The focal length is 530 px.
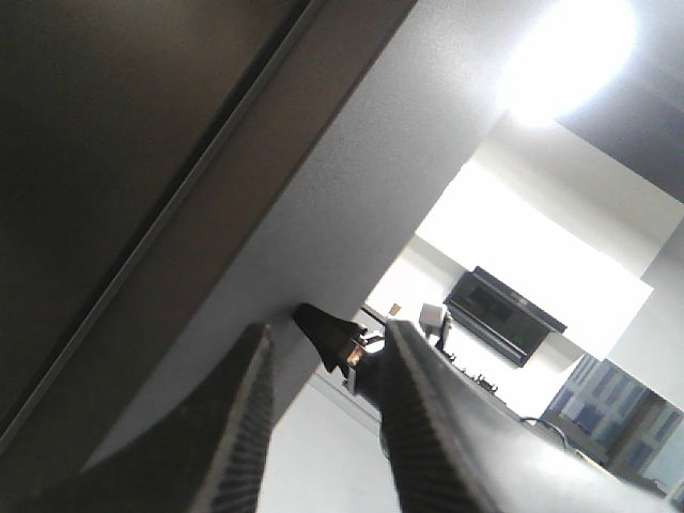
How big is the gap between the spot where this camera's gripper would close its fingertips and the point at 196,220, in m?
0.291

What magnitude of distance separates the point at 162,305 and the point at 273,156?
0.138 meters

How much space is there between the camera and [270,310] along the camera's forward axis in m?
0.508

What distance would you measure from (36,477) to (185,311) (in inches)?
6.75

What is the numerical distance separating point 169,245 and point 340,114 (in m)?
0.159

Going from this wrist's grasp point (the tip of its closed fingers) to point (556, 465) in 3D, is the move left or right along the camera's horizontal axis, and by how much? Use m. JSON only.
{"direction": "right", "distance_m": 0.029}

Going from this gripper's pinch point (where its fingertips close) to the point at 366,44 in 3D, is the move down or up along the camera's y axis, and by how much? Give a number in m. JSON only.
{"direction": "up", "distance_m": 0.167}

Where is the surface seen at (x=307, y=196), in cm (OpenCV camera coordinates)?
(-1.8, -3.0, 42.2)

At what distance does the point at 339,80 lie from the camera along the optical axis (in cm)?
38.3

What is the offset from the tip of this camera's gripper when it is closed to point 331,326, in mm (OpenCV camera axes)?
(2, 64, 412)

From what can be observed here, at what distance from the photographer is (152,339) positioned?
39.4 centimetres

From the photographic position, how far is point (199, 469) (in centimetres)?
6.3

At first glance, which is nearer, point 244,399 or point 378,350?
point 244,399

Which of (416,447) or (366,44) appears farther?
(366,44)

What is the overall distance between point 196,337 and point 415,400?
0.342 meters

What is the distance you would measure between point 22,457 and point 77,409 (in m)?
0.058

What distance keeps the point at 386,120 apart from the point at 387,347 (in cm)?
36.3

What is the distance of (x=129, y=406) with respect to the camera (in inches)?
15.68

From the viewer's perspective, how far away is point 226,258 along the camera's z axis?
15.33 inches

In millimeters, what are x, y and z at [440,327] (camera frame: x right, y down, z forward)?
(115, 97, 545)

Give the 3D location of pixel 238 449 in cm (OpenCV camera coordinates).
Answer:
(-1.4, 3.3, 8.1)

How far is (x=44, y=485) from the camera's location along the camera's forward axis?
402 millimetres

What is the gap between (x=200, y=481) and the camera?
6.1cm

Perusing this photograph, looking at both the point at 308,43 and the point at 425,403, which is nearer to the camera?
the point at 425,403

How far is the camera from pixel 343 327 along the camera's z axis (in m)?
0.528
